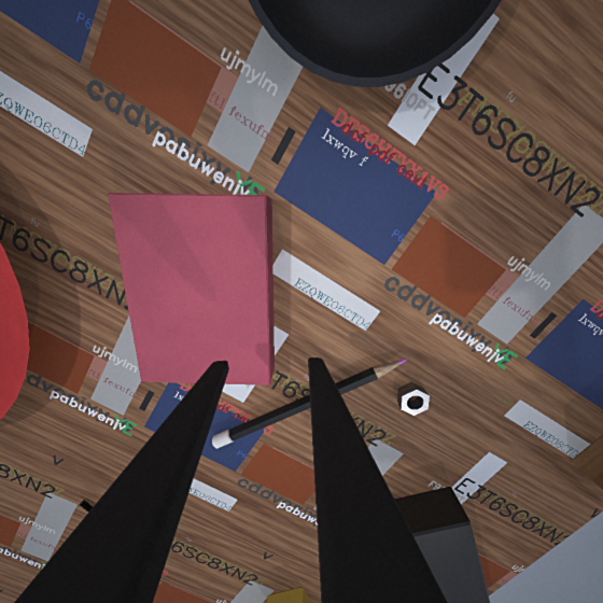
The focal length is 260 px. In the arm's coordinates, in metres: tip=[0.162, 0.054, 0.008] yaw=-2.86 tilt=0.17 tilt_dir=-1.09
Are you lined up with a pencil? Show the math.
Pencil: at (299, 405)
Going straight down, the gripper lands at: (279, 325)
Error right in the picture ≈ 0.011 m
Error up in the picture ≈ -0.051 m
Picture right, in the arm's axes = (cos(yaw), sin(yaw)) = (cos(-2.86), sin(-2.86)) = (-0.961, -0.278)
Picture up, in the arm's axes = (-sin(yaw), cos(yaw)) = (0.278, -0.961)
Move = error right × picture right + error up × picture up = 0.011 × (-0.961, -0.278) + (-0.051) × (0.278, -0.961) = (-0.025, 0.046) m
New position = tip + move = (0.162, 0.054) + (-0.025, 0.046) = (0.137, 0.100) m
Length of the move = √((-0.025)² + 0.046²) = 0.052 m
Lined up (within 0.02 m)? 0.052 ≥ 0.02, so no
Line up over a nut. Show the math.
Nut: at (416, 403)
Going straight down, the gripper lands at: (279, 325)
Error right in the picture ≈ 0.083 m
Error up in the picture ≈ -0.053 m
Picture right, in the arm's axes = (cos(yaw), sin(yaw)) = (cos(-2.86), sin(-2.86)) = (-0.961, -0.278)
Picture up, in the arm's axes = (-sin(yaw), cos(yaw)) = (0.278, -0.961)
Move = error right × picture right + error up × picture up = 0.083 × (-0.961, -0.278) + (-0.053) × (0.278, -0.961) = (-0.094, 0.028) m
New position = tip + move = (0.162, 0.054) + (-0.094, 0.028) = (0.068, 0.082) m
Length of the move = √((-0.094)² + 0.028²) = 0.098 m
Already lined up (within 0.02 m)? 0.098 ≥ 0.02, so no
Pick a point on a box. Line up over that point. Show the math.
Box: at (198, 283)
Going straight down, the gripper lands at: (279, 325)
Error right in the picture ≈ -0.036 m
Error up in the picture ≈ 0.030 m
Picture right, in the arm's axes = (cos(yaw), sin(yaw)) = (cos(-2.86), sin(-2.86)) = (-0.961, -0.278)
Picture up, in the arm's axes = (-sin(yaw), cos(yaw)) = (0.278, -0.961)
Move = error right × picture right + error up × picture up = -0.036 × (-0.961, -0.278) + 0.030 × (0.278, -0.961) = (0.043, -0.019) m
New position = tip + move = (0.162, 0.054) + (0.043, -0.019) = (0.205, 0.035) m
Length of the move = √(0.043² + (-0.019)²) = 0.047 m
Already lined up (within 0.02 m)? 0.047 ≥ 0.02, so no
